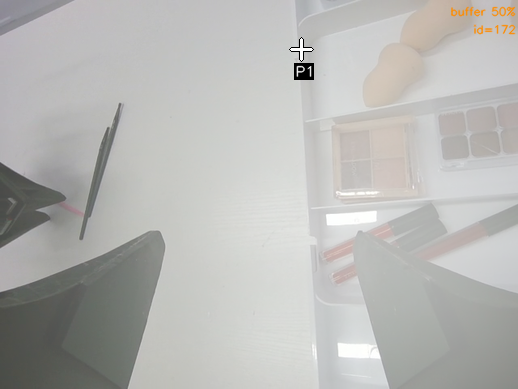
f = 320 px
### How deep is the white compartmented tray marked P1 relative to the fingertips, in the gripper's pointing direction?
Moving straight along its axis, the tool tip reaches the level of the white compartmented tray marked P1 after 22.3 cm.

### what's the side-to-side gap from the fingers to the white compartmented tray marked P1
Measured sideways from the fingers, the position of the white compartmented tray marked P1 is 4.2 cm to the right.

